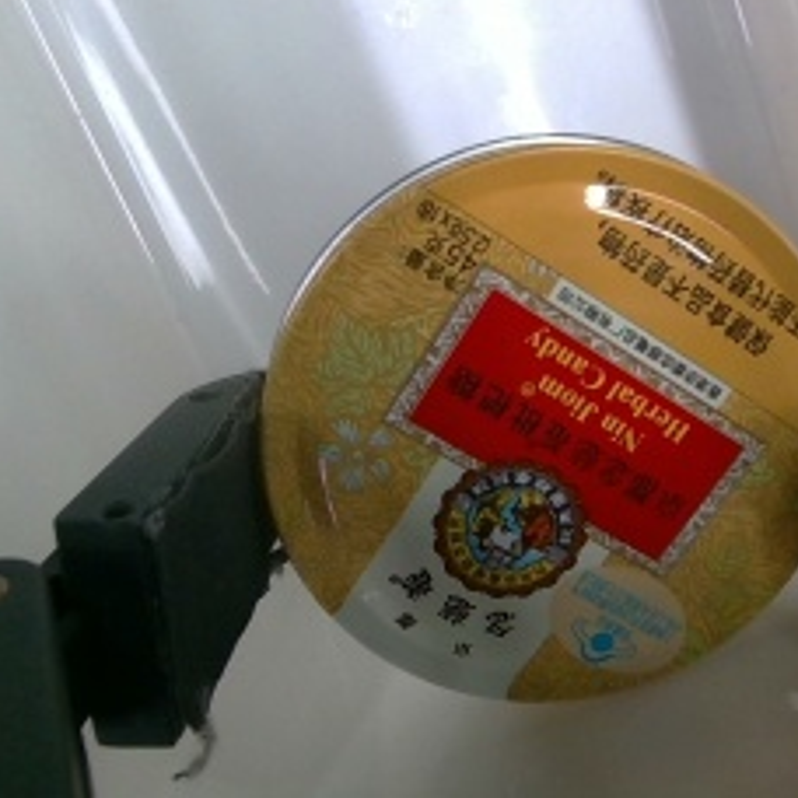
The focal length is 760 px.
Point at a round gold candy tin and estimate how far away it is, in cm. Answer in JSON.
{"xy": [554, 418], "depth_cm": 7.7}
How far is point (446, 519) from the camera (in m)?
0.079
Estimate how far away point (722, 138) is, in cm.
18.5
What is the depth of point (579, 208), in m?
0.072
